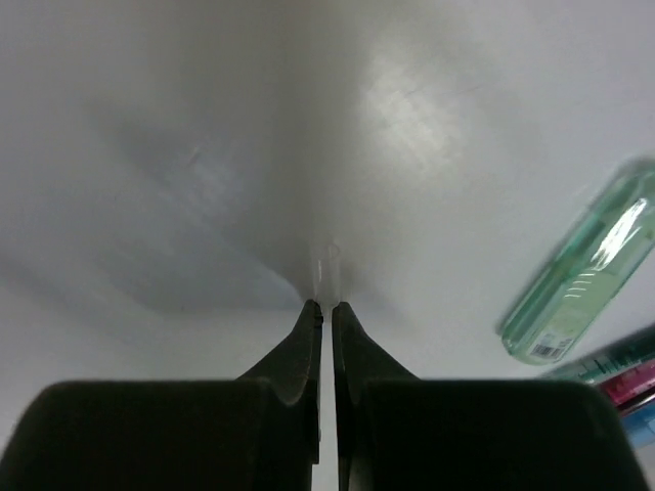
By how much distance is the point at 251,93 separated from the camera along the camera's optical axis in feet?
0.355

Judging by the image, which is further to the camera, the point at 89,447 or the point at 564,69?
the point at 564,69

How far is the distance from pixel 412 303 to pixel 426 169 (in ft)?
0.180

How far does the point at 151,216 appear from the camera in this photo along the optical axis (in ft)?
0.415

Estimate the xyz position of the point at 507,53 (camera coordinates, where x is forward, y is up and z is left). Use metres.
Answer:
(0.107, 0.052, -0.047)

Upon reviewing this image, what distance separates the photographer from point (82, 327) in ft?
0.493

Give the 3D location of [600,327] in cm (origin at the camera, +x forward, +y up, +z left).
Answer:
(17.1, -3.4, -11.5)

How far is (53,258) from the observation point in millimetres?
133

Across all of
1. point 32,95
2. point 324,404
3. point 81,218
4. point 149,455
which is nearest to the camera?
point 149,455

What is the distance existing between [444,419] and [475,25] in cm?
10.4

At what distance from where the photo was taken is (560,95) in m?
0.114

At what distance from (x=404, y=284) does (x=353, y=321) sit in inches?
1.49

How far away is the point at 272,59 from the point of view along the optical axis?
10.4 cm

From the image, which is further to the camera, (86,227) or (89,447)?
(86,227)

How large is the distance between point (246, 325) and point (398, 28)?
113 millimetres

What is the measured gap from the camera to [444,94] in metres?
0.112

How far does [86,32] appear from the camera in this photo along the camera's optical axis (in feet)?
0.320
